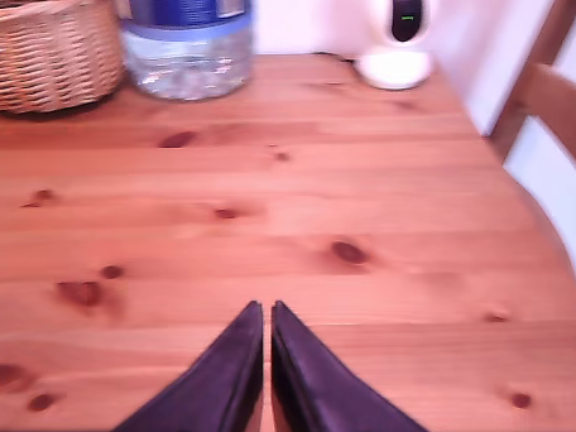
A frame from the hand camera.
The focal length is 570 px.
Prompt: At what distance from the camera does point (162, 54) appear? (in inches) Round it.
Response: 25in

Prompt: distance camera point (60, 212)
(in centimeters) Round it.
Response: 48cm

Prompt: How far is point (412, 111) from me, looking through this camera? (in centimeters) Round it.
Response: 64cm

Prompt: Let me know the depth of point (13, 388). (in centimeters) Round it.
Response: 35cm

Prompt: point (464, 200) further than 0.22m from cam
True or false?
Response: true

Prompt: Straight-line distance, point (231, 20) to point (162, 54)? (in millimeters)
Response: 86mm

